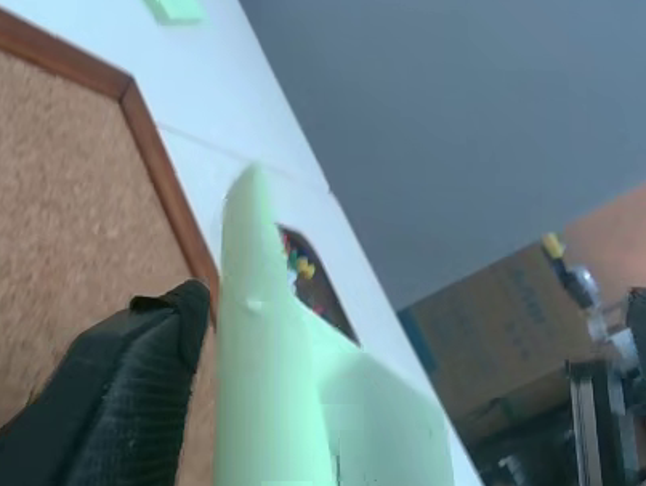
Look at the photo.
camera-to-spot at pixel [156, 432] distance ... 80 mm.
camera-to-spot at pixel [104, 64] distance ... 257 mm.
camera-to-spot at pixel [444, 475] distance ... 142 mm.
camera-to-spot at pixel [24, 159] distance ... 187 mm.
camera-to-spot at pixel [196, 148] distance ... 343 mm.
